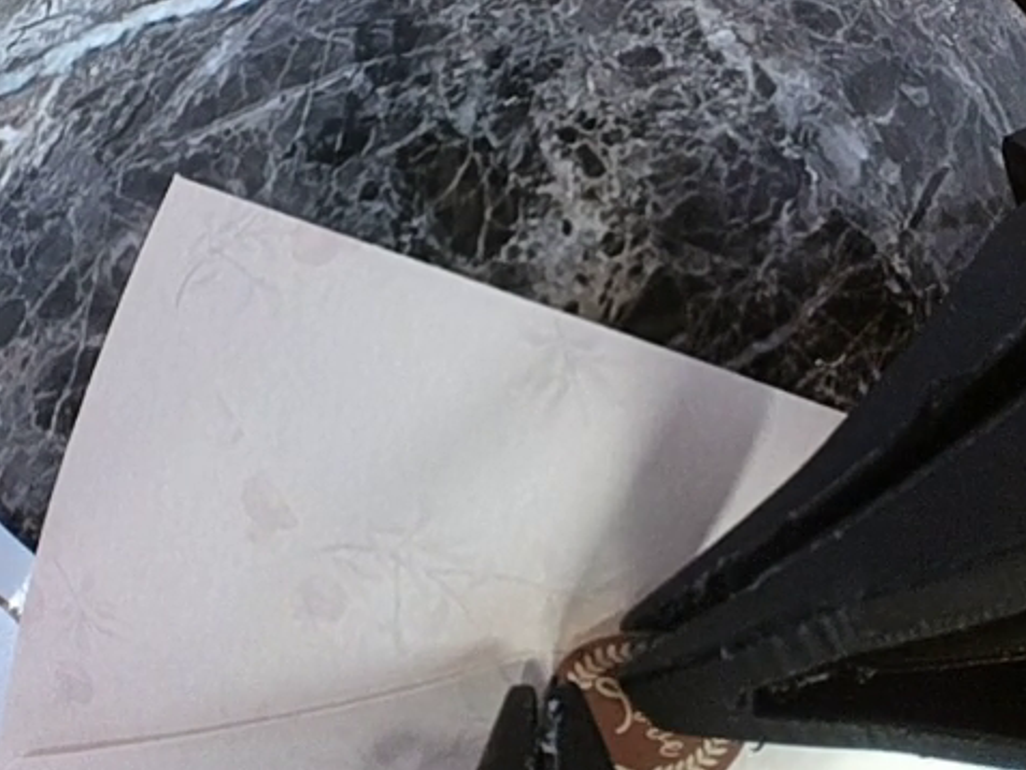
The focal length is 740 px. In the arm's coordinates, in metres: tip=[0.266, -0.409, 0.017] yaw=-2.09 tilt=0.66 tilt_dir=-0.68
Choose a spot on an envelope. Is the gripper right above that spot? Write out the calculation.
Envelope: pixel (371, 491)
Going straight down, the gripper lands at: (542, 706)
Error right in the image ~ -0.024 m
Error up in the image ~ 0.032 m
Image right, in the arm's axes = (cos(yaw), sin(yaw)) = (cos(-2.09), sin(-2.09)) = (-0.496, -0.868)
Image up, in the arm's axes = (-sin(yaw), cos(yaw)) = (0.868, -0.496)
Move = error right * image right + error up * image up = -0.024 * (-0.496, -0.868) + 0.032 * (0.868, -0.496) = (0.040, 0.005) m
Target = tip + move = (0.266, -0.409) + (0.040, 0.005) = (0.306, -0.404) m
Length of the move = sqrt(0.040**2 + 0.005**2) = 0.040 m
Lined up (within 0.02 m)? 0.040 >= 0.02, so no
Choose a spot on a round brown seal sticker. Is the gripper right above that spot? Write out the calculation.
Round brown seal sticker: pixel (663, 768)
Going straight down, the gripper lands at: (542, 706)
Error right in the image ~ 0.018 m
Error up in the image ~ -0.012 m
Image right, in the arm's axes = (cos(yaw), sin(yaw)) = (cos(-2.09), sin(-2.09)) = (-0.496, -0.868)
Image up, in the arm's axes = (-sin(yaw), cos(yaw)) = (0.868, -0.496)
Move = error right * image right + error up * image up = 0.018 * (-0.496, -0.868) + (-0.012) * (0.868, -0.496) = (-0.019, -0.010) m
Target = tip + move = (0.266, -0.409) + (-0.019, -0.010) = (0.247, -0.419) m
Length of the move = sqrt((-0.019)**2 + (-0.010)**2) = 0.021 m
Lined up (within 0.02 m)? 0.021 >= 0.02, so no
